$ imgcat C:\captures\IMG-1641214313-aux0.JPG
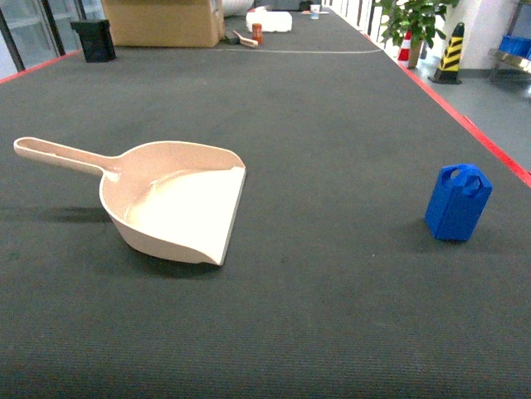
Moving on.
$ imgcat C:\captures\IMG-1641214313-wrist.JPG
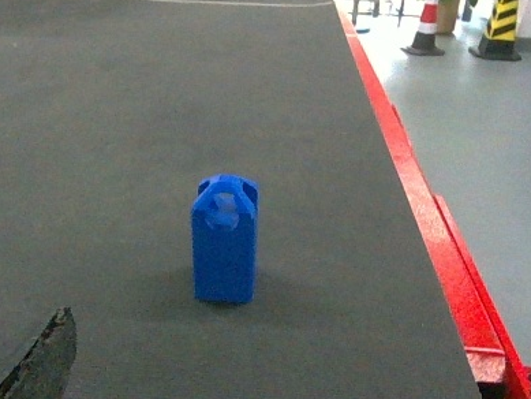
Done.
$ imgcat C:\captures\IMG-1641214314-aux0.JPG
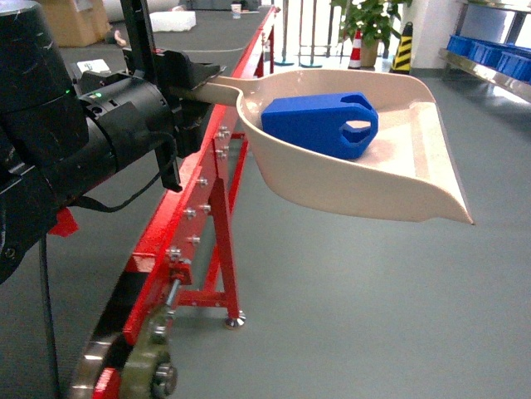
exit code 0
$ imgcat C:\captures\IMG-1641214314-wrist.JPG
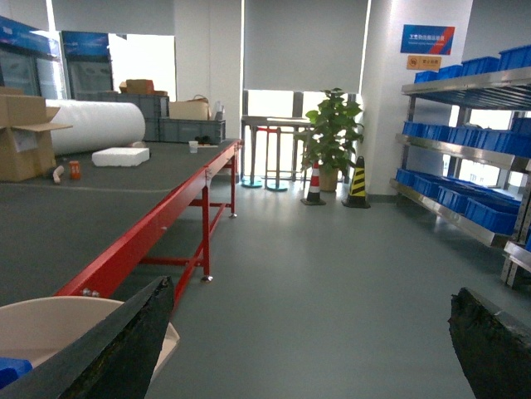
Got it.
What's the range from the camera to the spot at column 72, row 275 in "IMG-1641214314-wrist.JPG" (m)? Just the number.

0.759

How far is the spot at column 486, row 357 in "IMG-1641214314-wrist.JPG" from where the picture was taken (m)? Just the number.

0.081

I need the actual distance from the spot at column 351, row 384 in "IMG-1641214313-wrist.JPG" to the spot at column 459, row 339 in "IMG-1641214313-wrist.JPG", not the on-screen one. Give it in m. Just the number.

0.095

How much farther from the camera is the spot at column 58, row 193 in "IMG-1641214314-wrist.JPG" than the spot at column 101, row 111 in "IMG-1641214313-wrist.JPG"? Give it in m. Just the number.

0.601

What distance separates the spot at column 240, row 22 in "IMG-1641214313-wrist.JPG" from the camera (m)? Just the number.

1.253

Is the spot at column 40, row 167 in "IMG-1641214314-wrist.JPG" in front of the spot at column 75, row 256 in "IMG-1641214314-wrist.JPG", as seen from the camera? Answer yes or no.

No

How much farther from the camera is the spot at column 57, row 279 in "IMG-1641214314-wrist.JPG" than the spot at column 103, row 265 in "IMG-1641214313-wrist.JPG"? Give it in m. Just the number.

0.286

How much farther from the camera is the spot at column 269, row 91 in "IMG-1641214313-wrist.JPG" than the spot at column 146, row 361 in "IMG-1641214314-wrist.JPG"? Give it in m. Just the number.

0.772

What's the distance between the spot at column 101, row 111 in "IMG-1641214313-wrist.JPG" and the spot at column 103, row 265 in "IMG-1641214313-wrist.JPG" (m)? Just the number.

0.369

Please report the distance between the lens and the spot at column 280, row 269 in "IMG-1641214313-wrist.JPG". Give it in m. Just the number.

0.463

